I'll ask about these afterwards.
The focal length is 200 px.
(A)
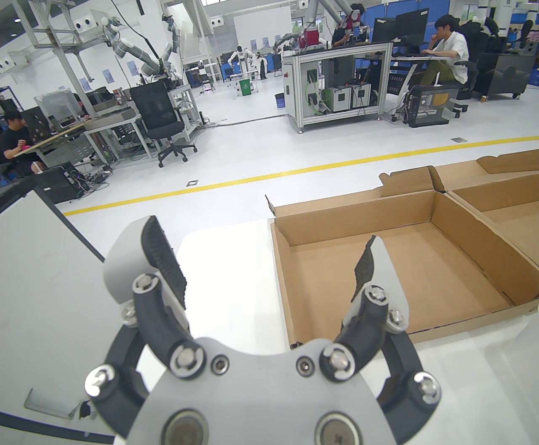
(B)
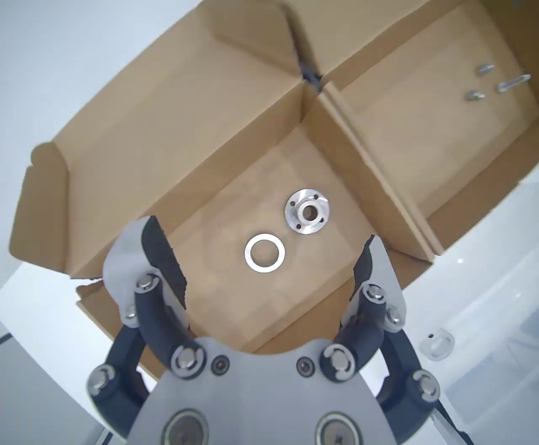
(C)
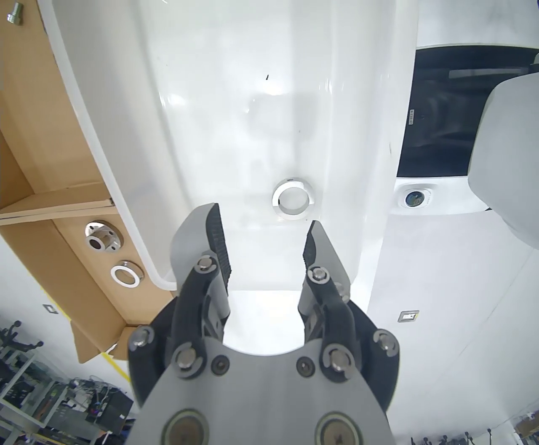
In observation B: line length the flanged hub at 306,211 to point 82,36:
0.5 m
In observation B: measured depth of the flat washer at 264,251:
0.3 m
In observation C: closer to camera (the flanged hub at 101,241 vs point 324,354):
point 324,354
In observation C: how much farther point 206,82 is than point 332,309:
0.1 m
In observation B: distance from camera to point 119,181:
0.2 m
